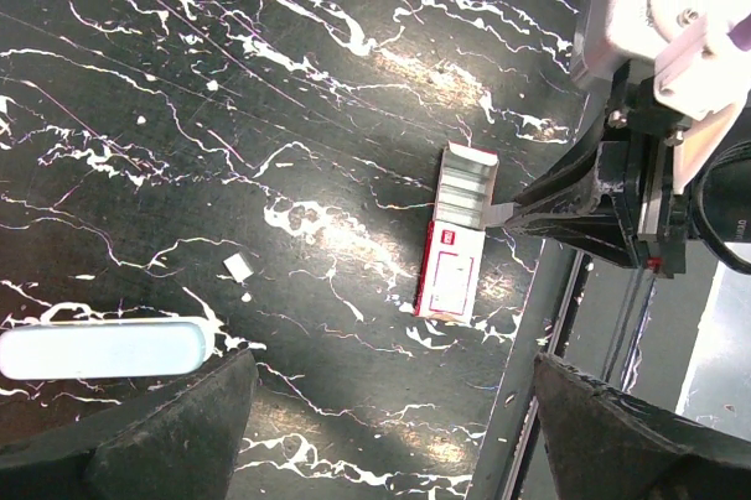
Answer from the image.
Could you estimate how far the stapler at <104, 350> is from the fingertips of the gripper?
187 millimetres
